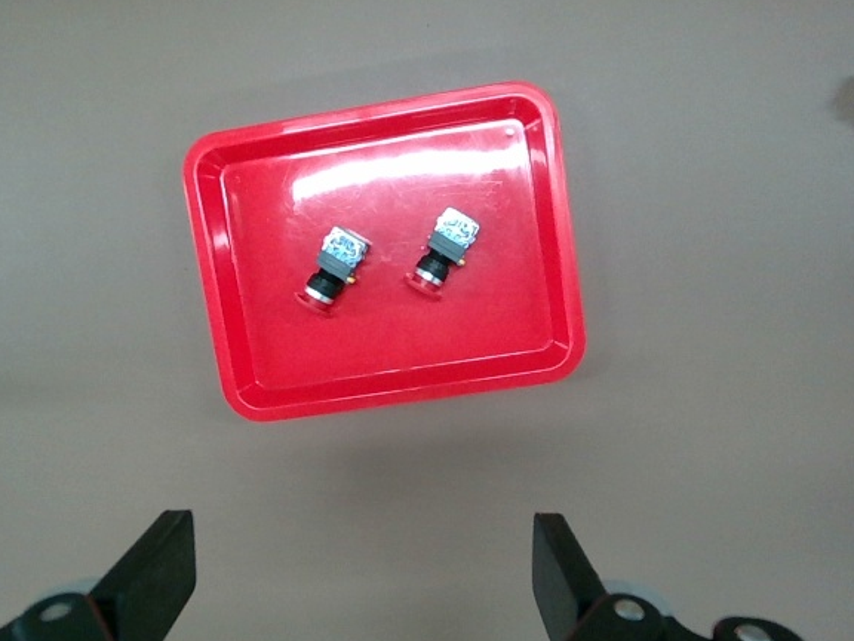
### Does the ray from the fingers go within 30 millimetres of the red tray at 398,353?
Yes.

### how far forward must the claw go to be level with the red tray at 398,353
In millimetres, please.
381 millimetres.

